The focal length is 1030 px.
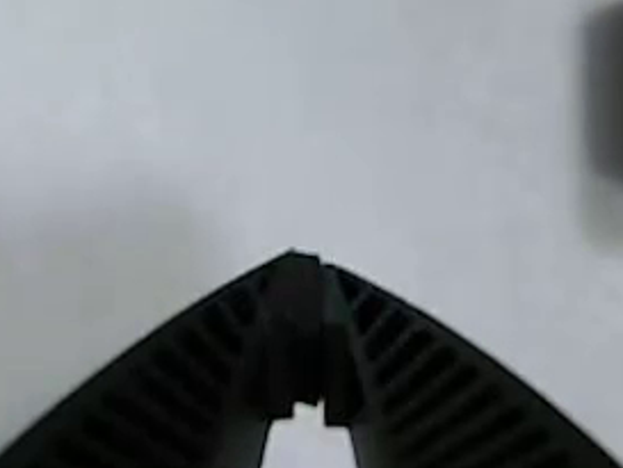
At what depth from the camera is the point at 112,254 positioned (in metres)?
0.15

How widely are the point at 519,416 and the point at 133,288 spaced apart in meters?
0.07

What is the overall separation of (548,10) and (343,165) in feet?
0.14

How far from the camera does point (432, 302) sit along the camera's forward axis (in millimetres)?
155

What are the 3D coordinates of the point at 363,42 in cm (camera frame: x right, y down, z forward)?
(0.8, -3.0, 15.9)

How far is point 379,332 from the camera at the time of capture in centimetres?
11.5

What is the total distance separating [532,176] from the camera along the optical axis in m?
0.16

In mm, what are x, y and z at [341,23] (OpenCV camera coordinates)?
(5, -33, 159)

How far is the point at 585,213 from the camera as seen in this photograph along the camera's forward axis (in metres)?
0.16

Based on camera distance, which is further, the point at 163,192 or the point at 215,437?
the point at 163,192

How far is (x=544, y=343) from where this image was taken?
6.10 inches

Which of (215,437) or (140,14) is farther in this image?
(140,14)

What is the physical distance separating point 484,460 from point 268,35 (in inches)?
3.32

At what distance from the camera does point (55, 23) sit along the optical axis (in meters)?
0.16

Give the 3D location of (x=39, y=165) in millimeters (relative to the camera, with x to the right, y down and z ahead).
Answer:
(-40, -10, 155)

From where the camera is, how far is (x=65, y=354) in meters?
0.15

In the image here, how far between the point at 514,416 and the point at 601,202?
2.58 inches

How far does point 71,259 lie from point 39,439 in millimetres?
57

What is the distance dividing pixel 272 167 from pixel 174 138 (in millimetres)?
15

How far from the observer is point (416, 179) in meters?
0.16
